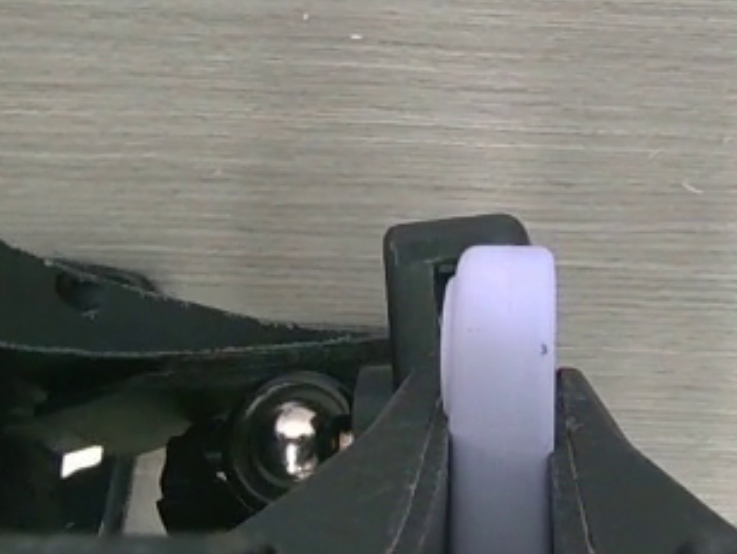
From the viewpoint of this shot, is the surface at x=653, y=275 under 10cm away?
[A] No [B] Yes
[A] No
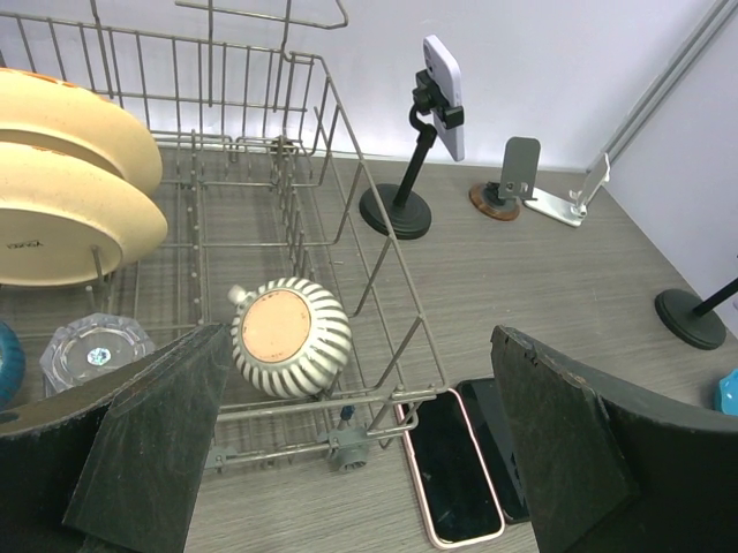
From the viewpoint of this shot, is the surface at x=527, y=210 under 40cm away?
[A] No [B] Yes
[A] No
